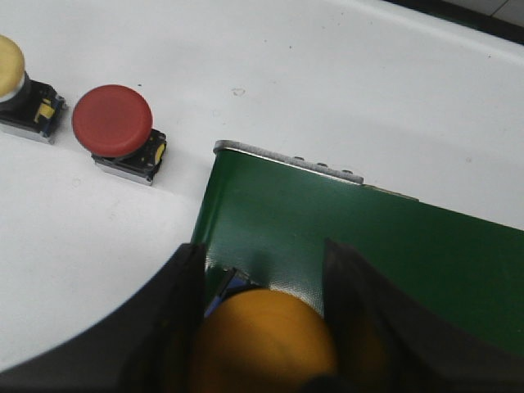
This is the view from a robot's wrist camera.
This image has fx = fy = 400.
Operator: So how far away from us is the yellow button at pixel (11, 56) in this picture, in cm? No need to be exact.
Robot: 20 centimeters.
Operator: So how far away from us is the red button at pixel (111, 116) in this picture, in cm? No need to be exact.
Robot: 20 centimeters.
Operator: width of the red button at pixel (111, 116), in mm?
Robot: 38 millimeters.
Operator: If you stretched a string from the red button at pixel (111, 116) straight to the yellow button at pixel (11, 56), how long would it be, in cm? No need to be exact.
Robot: 6 centimeters.
